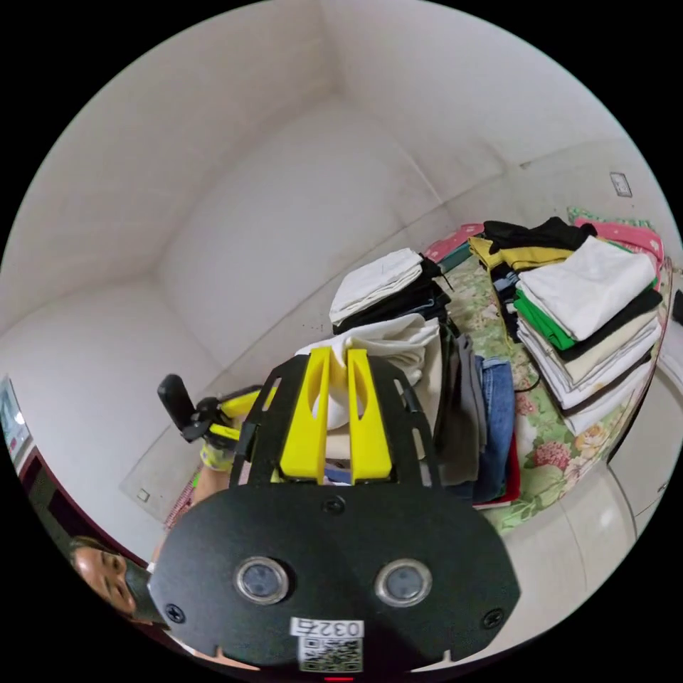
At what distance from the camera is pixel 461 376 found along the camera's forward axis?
0.863 ft

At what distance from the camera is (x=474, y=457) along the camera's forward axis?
18.9 cm

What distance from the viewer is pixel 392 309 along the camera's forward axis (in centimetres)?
60.1

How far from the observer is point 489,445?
0.21m

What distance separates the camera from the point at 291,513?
0.04 metres
